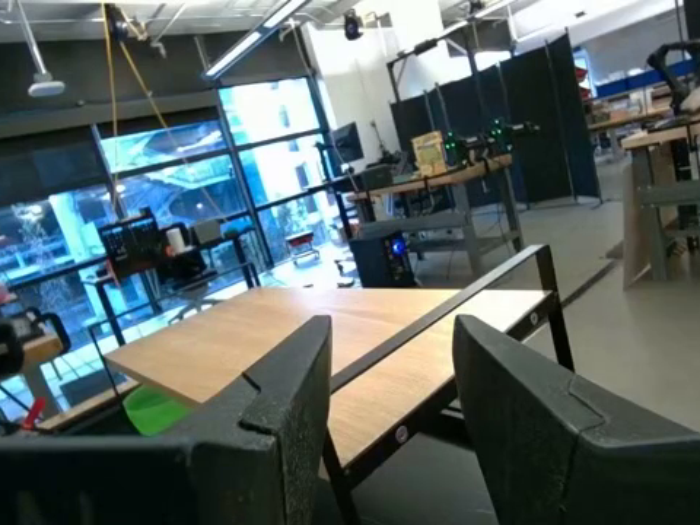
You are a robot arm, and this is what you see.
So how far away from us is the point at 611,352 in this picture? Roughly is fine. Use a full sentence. The z-distance from the camera to the point at 611,352 is 87 in.
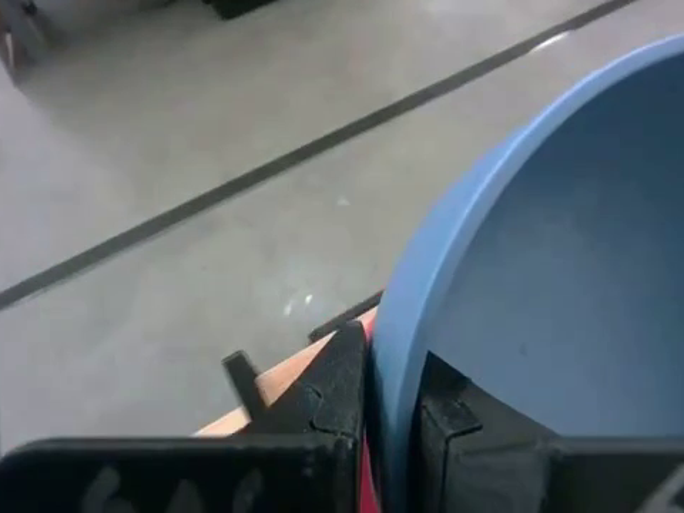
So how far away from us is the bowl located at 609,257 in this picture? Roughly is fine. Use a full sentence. The z-distance from the camera to the bowl located at 609,257 is 6 in.
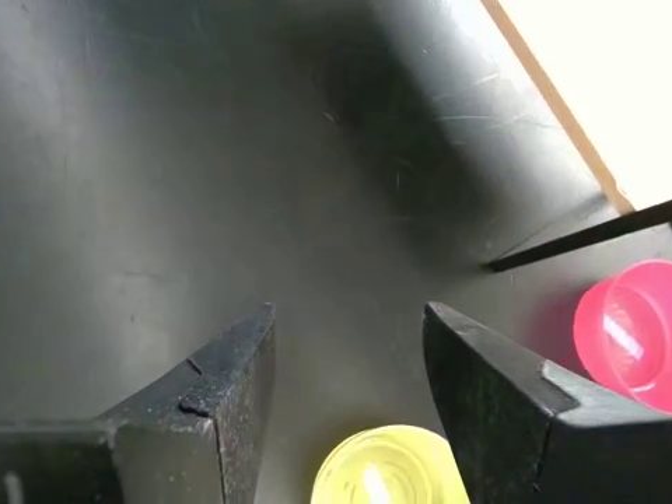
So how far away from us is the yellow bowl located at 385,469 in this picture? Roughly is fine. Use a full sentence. The z-distance from the camera to the yellow bowl located at 385,469 is 13 in.
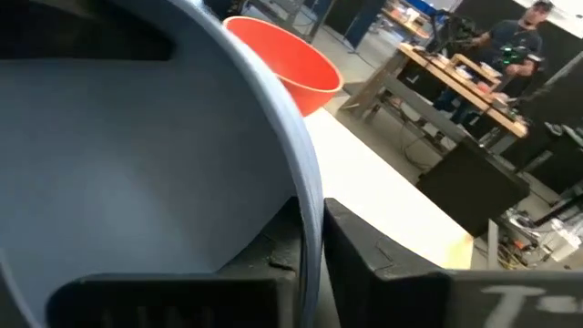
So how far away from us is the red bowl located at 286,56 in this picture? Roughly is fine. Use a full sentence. The z-distance from the camera to the red bowl located at 286,56 is 16 in.
